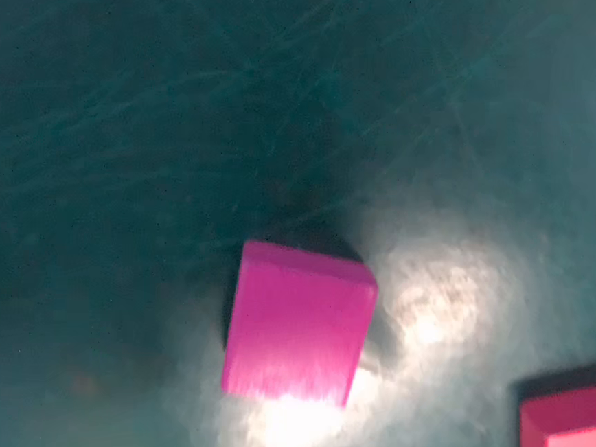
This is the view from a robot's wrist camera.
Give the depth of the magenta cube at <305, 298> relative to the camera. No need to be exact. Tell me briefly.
From the viewpoint of this photo, the magenta cube at <305, 298> is 9 cm away.
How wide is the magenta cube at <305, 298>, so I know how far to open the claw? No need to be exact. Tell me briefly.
The magenta cube at <305, 298> measures 3 cm across.
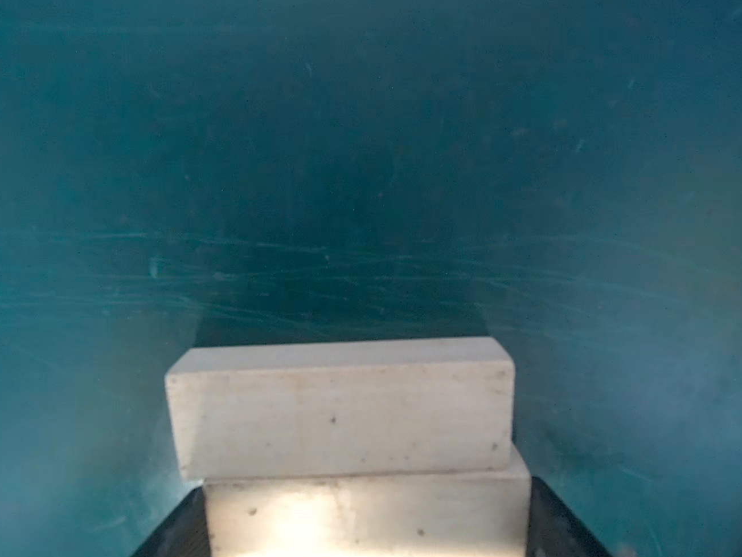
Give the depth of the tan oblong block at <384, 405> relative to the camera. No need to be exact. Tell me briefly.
From the viewpoint of this photo, the tan oblong block at <384, 405> is 8 cm away.
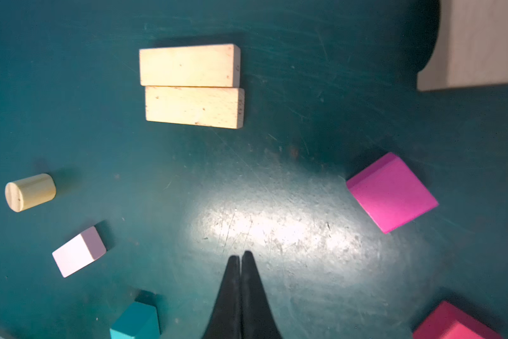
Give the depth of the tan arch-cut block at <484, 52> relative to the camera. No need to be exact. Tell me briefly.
From the viewpoint of this photo, the tan arch-cut block at <484, 52> is 9 cm away.
